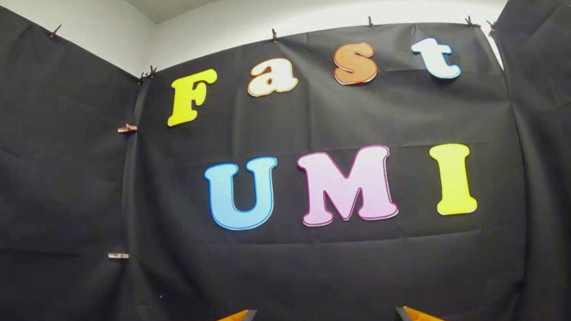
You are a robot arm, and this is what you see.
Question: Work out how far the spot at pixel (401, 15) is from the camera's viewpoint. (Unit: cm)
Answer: 138.5

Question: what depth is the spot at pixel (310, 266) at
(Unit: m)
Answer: 0.933

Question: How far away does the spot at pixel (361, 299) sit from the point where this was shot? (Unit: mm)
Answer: 836

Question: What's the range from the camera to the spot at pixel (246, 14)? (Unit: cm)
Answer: 182.3

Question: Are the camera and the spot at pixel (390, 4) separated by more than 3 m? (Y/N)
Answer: N.

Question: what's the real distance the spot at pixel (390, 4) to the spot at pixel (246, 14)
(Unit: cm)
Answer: 100.4

